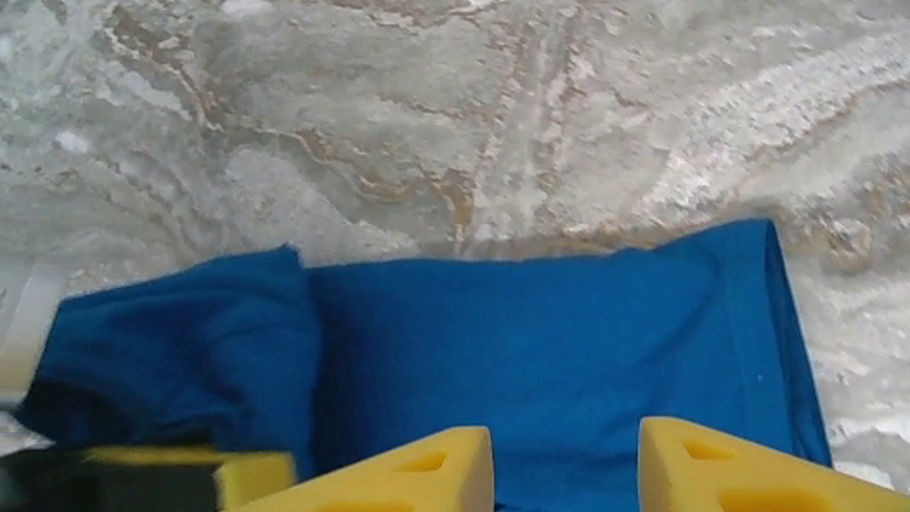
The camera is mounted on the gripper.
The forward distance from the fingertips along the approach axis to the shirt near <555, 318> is 18.7 centimetres.
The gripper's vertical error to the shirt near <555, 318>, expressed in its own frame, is 11.0 centimetres down.
